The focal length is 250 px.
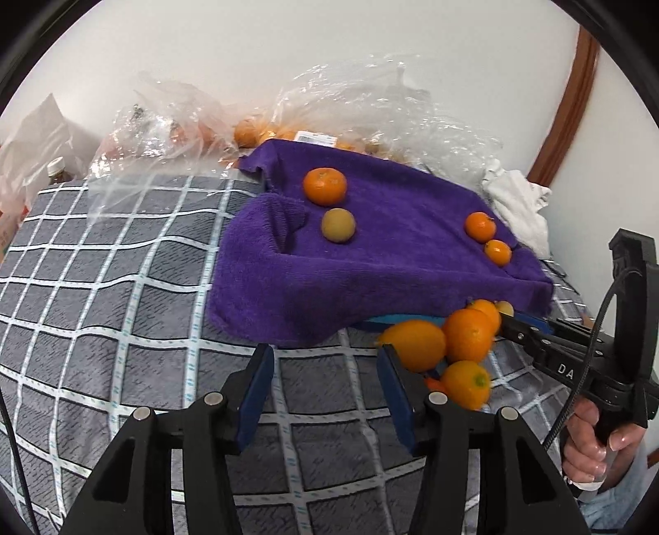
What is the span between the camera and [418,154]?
358mm

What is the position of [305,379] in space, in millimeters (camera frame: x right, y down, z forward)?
(-10, 48, 123)

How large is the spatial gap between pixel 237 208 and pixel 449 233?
237 millimetres

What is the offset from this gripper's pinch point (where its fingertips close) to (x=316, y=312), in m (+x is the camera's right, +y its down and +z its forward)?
(-0.004, -0.020, 0.006)

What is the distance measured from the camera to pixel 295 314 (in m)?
0.13

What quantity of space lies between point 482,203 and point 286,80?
36.7 cm

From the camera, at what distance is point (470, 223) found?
281mm

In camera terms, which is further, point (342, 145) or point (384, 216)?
point (342, 145)

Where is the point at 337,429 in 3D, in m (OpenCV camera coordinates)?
(0.006, 0.069, 0.107)

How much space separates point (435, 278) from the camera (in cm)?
15.6

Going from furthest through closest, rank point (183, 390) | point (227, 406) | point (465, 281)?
point (465, 281), point (183, 390), point (227, 406)

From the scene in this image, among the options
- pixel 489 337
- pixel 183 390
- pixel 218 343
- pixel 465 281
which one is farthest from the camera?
pixel 465 281

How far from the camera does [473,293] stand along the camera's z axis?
0.17 m

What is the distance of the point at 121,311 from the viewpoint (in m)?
0.11

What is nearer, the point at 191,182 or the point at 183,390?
the point at 183,390

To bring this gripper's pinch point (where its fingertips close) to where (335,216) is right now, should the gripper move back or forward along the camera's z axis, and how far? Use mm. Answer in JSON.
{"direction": "forward", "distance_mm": 59}

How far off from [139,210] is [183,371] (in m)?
0.16

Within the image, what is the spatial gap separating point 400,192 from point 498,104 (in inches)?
16.62

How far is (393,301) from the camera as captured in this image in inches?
6.18

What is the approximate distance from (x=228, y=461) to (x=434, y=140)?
504mm

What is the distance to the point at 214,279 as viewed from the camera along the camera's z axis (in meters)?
0.14

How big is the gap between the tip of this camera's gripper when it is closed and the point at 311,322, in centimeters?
1.7

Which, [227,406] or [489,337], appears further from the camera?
[489,337]

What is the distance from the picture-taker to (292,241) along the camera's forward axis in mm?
186

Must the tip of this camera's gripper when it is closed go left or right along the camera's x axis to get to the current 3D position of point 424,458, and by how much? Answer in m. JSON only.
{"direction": "right", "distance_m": 0.053}

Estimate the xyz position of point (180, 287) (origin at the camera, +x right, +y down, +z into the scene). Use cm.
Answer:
(-8.7, 0.2, 13.5)

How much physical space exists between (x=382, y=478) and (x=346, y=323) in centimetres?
9.2
